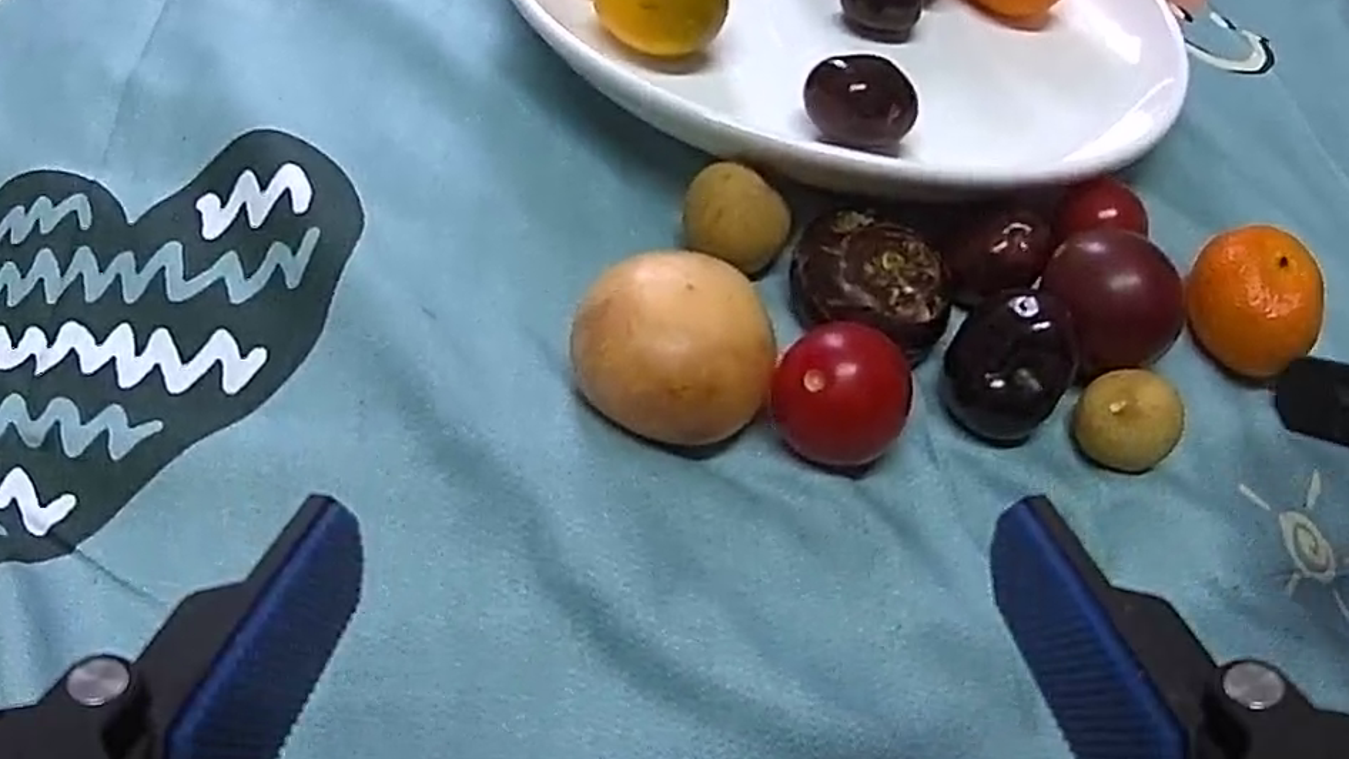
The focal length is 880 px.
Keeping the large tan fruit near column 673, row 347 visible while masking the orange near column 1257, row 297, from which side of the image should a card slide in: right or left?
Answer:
right
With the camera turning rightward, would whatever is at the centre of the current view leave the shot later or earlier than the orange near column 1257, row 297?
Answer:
earlier
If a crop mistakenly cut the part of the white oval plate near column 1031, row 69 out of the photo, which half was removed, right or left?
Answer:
right
